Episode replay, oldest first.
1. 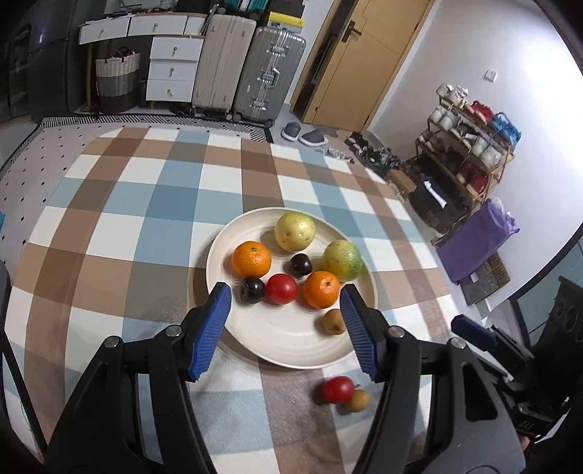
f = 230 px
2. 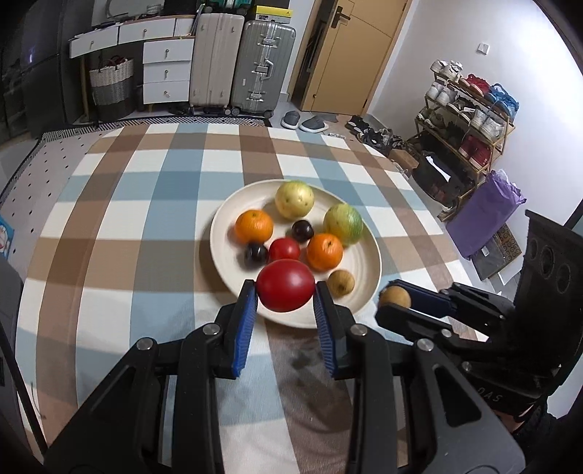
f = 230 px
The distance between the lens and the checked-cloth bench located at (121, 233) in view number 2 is 0.21 m.
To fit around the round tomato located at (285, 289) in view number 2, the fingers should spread 0.03 m.
